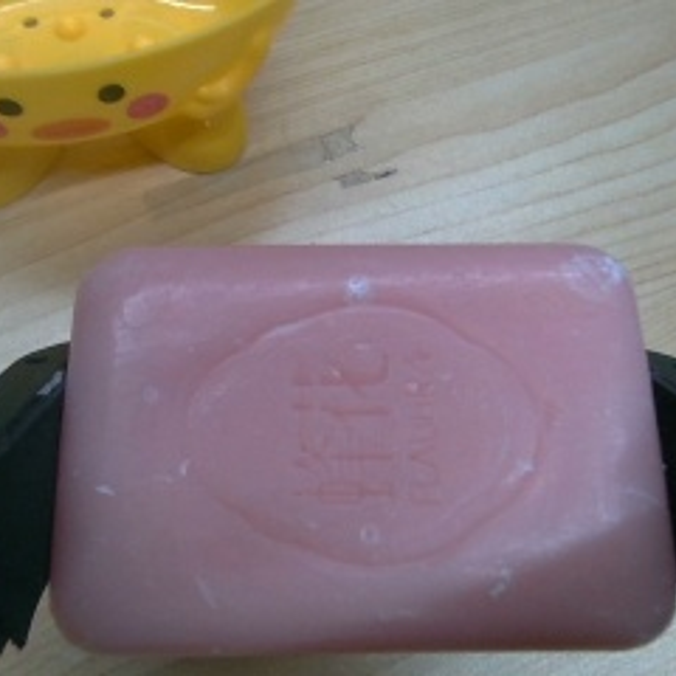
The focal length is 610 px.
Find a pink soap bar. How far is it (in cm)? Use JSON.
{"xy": [364, 474], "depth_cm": 7.2}
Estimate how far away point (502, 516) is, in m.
0.071
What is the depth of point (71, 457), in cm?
7.5
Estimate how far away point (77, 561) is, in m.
0.071
